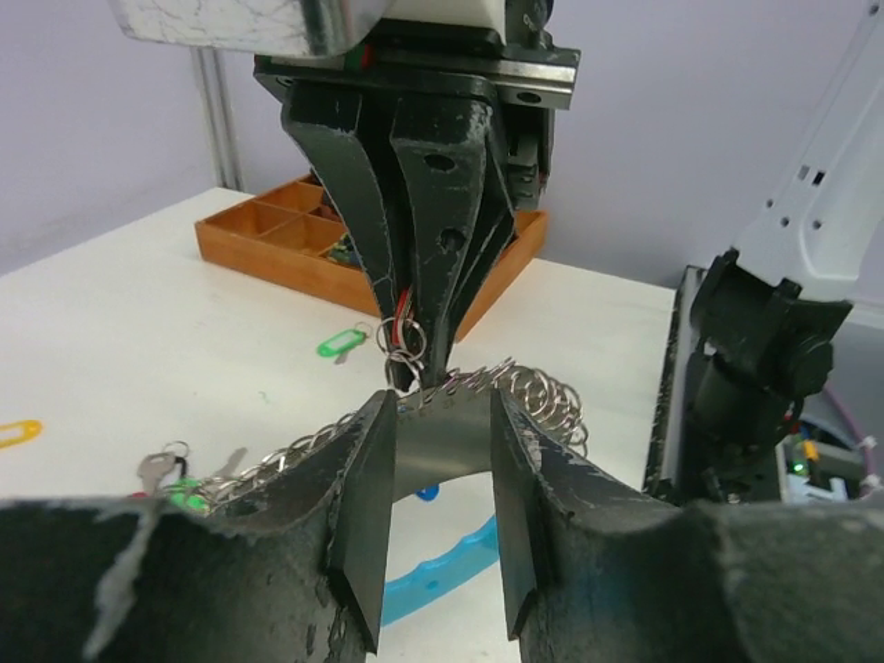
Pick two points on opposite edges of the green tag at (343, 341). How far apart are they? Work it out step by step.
Physical size ≈ 5.1 cm
Edges: (318, 354), (364, 331)
Size in pixels = √((364 - 318)² + (354 - 331)²) = 51 px
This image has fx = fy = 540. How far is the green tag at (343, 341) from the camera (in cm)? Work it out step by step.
Distance = focal length × physical size / size in pixels = 540 × 5.1 / 51 = 54.0 cm
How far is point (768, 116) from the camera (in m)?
0.577
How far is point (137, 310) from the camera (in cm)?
55.5
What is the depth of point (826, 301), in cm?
33.1
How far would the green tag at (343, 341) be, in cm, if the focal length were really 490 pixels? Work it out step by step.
Distance = focal length × physical size / size in pixels = 490 × 5.1 / 51 = 49.0 cm
